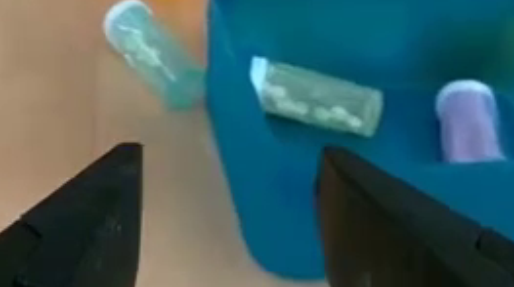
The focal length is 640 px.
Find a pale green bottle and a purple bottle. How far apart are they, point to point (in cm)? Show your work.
Pale green bottle: pixel (313, 92), depth ≈ 29.6 cm
Purple bottle: pixel (468, 118), depth ≈ 28.5 cm
Difference across the image ≈ 6.8 cm
Depth difference = 29.6 - 28.5 = 1.1 cm
Straight-line distance = sqrt(difference across the image^2 + depth difference^2) = sqrt(6.8^2 + 1.1^2) = 6.9 cm
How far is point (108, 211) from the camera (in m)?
0.079
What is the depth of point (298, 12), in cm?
30.0
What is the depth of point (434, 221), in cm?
7.5
